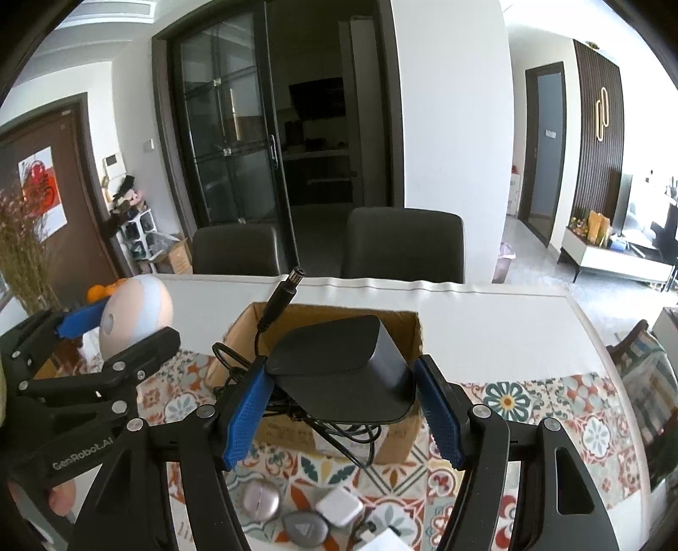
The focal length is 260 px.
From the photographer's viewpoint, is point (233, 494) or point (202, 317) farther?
point (202, 317)

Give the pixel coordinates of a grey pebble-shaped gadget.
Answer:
(305, 528)

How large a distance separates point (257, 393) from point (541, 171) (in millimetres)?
3950

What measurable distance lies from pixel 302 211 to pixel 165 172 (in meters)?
2.152

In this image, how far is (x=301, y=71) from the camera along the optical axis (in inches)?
94.68

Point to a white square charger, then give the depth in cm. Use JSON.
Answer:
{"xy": [339, 507], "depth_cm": 23.4}

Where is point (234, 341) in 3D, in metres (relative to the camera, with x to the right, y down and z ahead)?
(-0.146, 0.067, 0.326)

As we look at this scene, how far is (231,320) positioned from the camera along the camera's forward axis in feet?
1.910

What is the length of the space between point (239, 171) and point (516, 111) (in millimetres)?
3489

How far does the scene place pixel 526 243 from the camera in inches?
94.02

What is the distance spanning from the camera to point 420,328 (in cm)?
29.2

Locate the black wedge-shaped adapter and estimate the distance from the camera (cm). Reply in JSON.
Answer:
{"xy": [343, 364], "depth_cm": 9.0}

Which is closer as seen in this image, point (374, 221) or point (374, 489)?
point (374, 489)

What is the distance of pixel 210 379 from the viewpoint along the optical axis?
26.5cm

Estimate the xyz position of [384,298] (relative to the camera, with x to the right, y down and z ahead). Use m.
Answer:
(0.099, 0.014, 0.605)

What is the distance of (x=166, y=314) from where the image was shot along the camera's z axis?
13.1 centimetres

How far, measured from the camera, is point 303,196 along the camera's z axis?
3.443 meters

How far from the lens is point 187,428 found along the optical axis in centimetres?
6.0

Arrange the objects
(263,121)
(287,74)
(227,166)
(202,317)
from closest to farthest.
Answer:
(202,317) < (263,121) < (227,166) < (287,74)

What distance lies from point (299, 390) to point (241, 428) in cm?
3.3

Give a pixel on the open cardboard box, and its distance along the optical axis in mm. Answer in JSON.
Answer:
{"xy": [403, 322], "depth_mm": 324}
